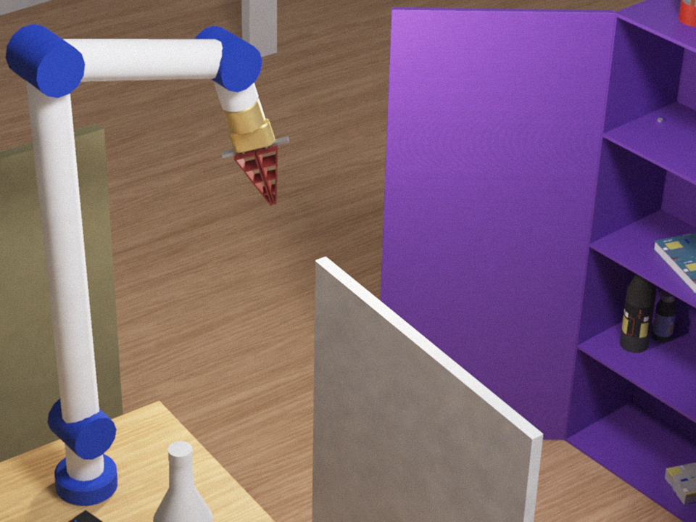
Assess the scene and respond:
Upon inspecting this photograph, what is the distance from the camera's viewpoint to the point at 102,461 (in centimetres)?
243.2

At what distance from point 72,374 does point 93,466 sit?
172 mm

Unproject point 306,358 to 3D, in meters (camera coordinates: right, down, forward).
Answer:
(-0.097, 0.228, 3.909)

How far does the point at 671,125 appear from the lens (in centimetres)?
328.7

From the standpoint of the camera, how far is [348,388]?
2.750 metres

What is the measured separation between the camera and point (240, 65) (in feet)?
7.462

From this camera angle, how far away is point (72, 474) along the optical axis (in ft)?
7.946

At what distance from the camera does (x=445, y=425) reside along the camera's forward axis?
2.528 m

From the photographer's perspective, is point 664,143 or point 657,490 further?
point 657,490

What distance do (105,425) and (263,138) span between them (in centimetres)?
46.4

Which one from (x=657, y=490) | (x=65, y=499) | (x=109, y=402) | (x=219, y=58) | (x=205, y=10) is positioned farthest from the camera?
(x=205, y=10)

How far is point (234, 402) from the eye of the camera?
12.356 ft

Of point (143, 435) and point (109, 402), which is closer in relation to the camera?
point (143, 435)

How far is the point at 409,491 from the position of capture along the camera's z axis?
2684 millimetres

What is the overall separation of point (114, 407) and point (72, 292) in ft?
1.962

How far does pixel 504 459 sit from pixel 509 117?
3.263 feet

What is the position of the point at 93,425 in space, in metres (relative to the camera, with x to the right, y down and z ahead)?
(-0.359, 0.231, 2.359)

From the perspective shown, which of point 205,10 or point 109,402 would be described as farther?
point 205,10

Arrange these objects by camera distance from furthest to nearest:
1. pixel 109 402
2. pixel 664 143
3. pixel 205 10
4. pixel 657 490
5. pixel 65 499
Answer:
pixel 205 10 > pixel 657 490 > pixel 664 143 > pixel 109 402 > pixel 65 499

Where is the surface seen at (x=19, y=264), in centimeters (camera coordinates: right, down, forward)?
(-49.9, 0.6, 254.8)

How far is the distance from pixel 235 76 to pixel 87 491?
63.6 cm

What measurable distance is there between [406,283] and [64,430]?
1208 millimetres

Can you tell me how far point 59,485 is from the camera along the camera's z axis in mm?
2420
